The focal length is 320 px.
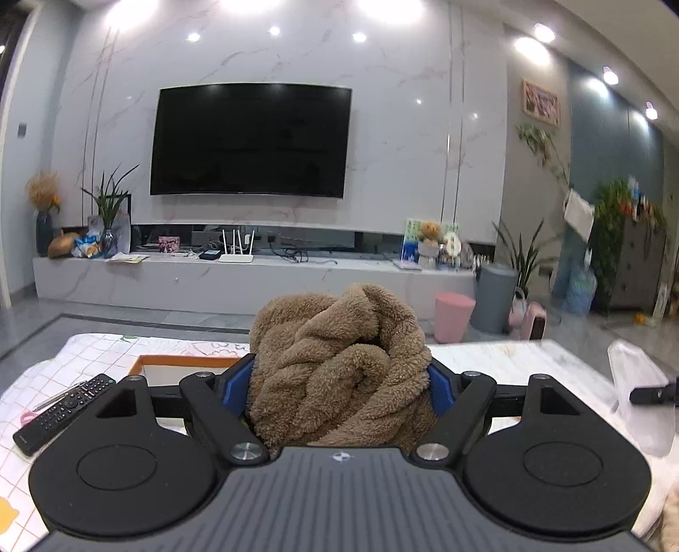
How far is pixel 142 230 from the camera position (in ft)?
5.850

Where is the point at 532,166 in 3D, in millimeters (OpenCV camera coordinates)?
(1447, -885, 1948)

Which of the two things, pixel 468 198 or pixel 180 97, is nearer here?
pixel 180 97

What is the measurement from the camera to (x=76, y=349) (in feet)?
1.517

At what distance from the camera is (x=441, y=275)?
71.49 inches

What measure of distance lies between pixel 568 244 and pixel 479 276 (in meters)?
1.210

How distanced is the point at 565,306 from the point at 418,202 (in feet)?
5.311

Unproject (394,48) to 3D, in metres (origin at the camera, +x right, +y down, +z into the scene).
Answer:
(0.346, -1.525, 1.611)

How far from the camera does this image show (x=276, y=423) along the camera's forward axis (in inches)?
4.08

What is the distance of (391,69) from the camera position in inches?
65.23

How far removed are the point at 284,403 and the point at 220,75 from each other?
2090mm

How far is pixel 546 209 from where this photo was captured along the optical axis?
205.4cm

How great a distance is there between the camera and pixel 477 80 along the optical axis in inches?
67.75

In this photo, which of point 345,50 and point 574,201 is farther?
point 574,201

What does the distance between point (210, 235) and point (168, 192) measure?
0.380 metres

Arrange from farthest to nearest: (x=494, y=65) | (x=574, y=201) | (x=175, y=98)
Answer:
(x=574, y=201)
(x=494, y=65)
(x=175, y=98)

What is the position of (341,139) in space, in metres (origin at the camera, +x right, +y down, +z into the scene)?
(0.008, -0.822, 1.666)

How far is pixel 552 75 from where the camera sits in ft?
5.713

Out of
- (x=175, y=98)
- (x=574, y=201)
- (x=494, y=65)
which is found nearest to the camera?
(x=175, y=98)

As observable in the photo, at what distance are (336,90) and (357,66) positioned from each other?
0.283 meters

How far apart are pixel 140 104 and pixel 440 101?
77.48 inches

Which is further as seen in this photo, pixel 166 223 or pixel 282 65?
pixel 166 223

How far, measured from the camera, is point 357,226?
1.930 meters
